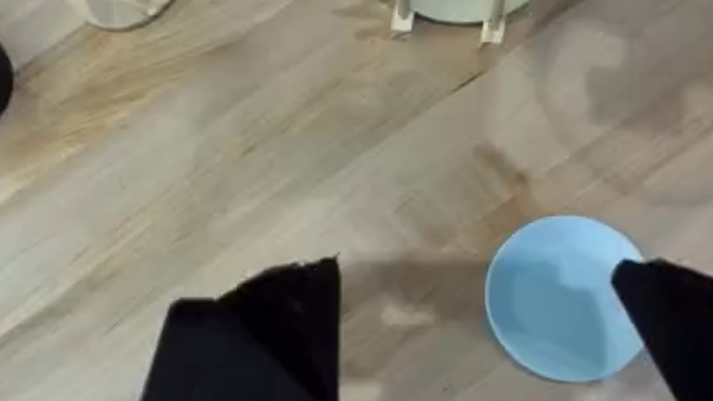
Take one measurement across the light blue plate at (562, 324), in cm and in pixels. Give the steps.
True span ≈ 11.2 cm
Edge pixels: (561, 217), (564, 379)
Apparent span = √((564 - 561)² + (379 - 217)²) = 162 px
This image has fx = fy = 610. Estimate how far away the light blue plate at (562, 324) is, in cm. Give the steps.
Depth = focal length · true span / apparent span = 610 · 11.2 / 162 = 42.2 cm
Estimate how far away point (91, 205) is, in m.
0.477
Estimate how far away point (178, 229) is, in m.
0.467
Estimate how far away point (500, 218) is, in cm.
44.5
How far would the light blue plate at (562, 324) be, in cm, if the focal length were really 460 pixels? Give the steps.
Depth = focal length · true span / apparent span = 460 · 11.2 / 162 = 31.8 cm
